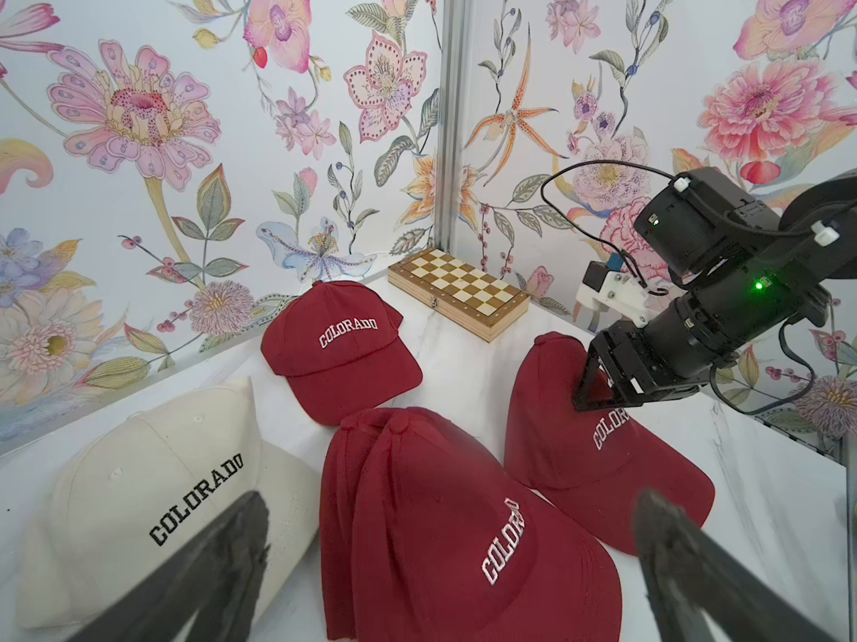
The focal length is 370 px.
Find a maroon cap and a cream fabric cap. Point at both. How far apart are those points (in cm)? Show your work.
Maroon cap: at (591, 459), depth: about 36.3 cm
Cream fabric cap: at (164, 472), depth: about 30.5 cm
Offset in the image plane: about 37.2 cm
Depth offset = 36.3 - 30.5 = 5.8 cm
Total distance = sqrt(offset in the image plane^2 + depth offset^2) = sqrt(37.2^2 + 5.8^2) = 37.6 cm
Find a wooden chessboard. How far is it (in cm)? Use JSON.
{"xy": [469, 295], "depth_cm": 63.4}
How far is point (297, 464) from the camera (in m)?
0.405
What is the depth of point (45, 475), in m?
0.382
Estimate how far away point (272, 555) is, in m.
0.324
